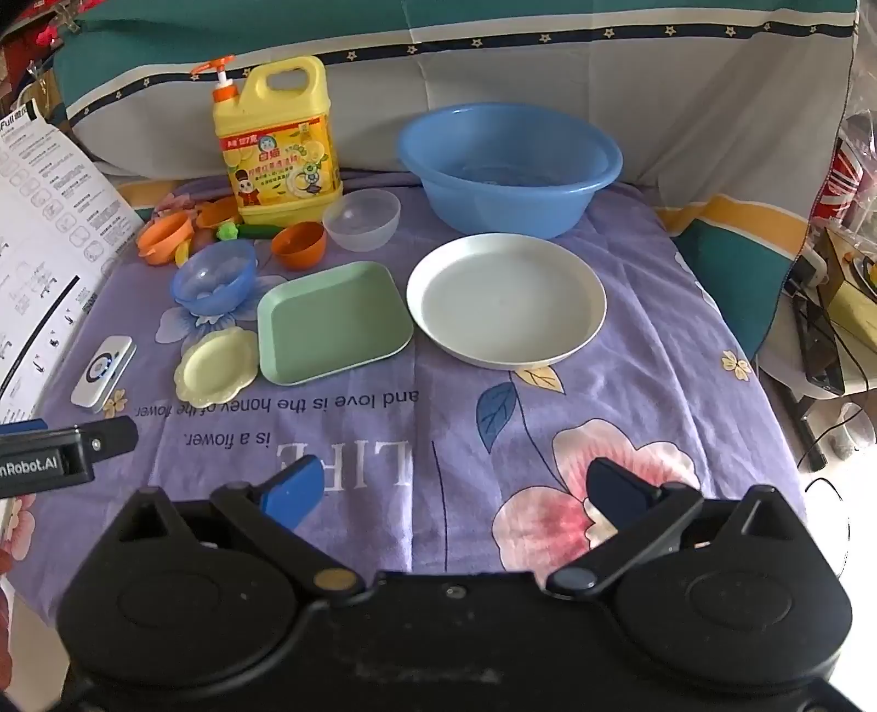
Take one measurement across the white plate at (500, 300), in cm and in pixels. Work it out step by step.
True span ≈ 18.7 cm
Edge pixels: (407, 301), (605, 301)
Span in the image = 605 - 407 = 198 px
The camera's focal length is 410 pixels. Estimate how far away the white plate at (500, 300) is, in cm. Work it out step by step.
Depth = focal length × true span / span in the image = 410 × 18.7 / 198 = 38.7 cm
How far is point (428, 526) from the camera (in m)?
0.258
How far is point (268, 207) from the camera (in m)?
0.472
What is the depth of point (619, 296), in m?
0.396
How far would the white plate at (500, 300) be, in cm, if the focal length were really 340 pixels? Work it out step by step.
Depth = focal length × true span / span in the image = 340 × 18.7 / 198 = 32.1 cm
